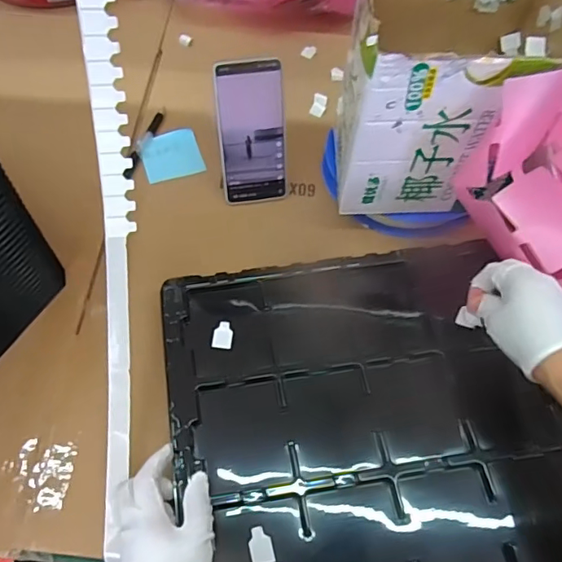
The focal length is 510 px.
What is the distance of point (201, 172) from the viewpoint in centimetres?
65.9

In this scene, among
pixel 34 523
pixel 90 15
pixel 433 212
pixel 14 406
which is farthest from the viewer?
pixel 433 212

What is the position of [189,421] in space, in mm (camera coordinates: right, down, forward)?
(-84, 128, 466)

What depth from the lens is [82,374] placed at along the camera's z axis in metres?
0.531

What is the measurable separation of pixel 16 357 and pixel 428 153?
1.541 feet

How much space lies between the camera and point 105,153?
1.541 ft

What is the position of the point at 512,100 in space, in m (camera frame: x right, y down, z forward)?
(0.192, -0.150, 0.435)

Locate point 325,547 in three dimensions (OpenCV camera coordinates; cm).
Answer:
(3.6, 22.1, 43.0)

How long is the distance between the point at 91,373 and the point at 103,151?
0.753 feet

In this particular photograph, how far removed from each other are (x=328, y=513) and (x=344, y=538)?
0.075 feet

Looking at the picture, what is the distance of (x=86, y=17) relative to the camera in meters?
0.409

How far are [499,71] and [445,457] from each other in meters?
0.336

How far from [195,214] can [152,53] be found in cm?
30.8

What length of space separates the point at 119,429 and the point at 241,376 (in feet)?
0.407

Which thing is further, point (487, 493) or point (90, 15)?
point (487, 493)

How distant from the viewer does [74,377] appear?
0.528m

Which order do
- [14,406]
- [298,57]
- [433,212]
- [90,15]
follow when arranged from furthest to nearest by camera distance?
[298,57] → [433,212] → [14,406] → [90,15]

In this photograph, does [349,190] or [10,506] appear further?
[349,190]

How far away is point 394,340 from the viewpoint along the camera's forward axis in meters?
0.523

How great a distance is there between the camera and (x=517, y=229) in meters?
0.484

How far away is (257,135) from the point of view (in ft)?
1.966

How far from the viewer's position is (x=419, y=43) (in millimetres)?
560

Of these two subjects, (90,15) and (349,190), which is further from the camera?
(349,190)
